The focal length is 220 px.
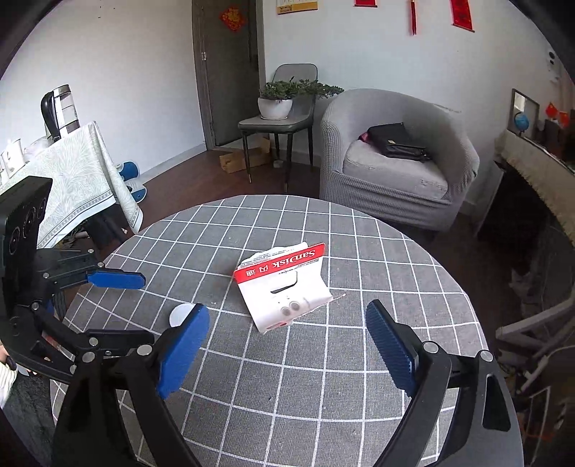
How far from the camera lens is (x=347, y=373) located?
143 mm

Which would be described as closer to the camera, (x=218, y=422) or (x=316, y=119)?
(x=218, y=422)

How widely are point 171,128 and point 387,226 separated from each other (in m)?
2.21

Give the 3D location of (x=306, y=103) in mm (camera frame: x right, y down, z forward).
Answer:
(127, -916, 1250)

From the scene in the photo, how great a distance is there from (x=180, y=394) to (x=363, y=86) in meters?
1.58

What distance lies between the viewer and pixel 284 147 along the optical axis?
169.4 centimetres

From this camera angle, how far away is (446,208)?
0.78 metres

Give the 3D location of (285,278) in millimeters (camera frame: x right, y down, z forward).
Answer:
(-1, 32, 191)

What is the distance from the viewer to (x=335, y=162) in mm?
878

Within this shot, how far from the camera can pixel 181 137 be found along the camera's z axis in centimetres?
187.8

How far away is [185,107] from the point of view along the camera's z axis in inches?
68.72

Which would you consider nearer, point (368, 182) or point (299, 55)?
point (368, 182)

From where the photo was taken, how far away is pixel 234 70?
190.4 cm

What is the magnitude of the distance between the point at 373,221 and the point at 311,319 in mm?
169

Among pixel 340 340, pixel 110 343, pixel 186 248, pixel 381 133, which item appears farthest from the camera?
pixel 381 133

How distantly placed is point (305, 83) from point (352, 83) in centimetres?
31.1

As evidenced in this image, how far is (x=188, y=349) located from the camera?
8.3 cm
